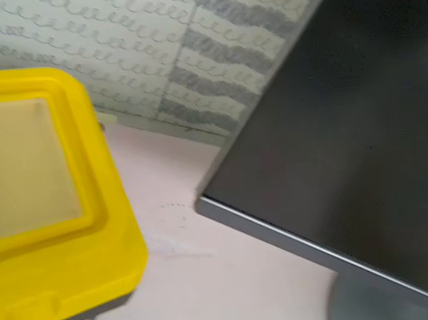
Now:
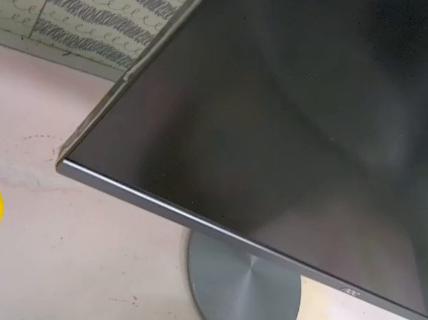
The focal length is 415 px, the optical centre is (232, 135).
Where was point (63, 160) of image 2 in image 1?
[201, 198]
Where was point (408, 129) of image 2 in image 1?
out of view
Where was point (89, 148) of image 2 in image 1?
[226, 180]
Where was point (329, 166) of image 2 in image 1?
out of view
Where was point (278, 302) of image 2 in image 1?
out of view
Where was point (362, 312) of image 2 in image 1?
out of view
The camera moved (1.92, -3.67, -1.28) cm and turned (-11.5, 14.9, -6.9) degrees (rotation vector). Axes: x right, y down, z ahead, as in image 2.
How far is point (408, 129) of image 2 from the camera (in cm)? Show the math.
Match in image 1: out of view, so can't triangulate
Depth by eye ≈ 23.2 cm
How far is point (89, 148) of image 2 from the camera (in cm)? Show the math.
Match in image 1: (226, 180)
Lens distortion: small
Without the rotation = (226, 180) rotated by (11.5, -14.9, 6.9) degrees = (115, 88)
Disparity in y = 88 - 148 = -60 px
Pixels from centre = 88 - 135 = -47 px
Depth = (focal length × move down - pixels from centre × move ahead) / disparity = (415 × (-3.67) - (-47) × (-1.28)) / (-60) = (-1523.05 - 60.16) / (-60) = -1583.21 / (-60) = 26.4 cm
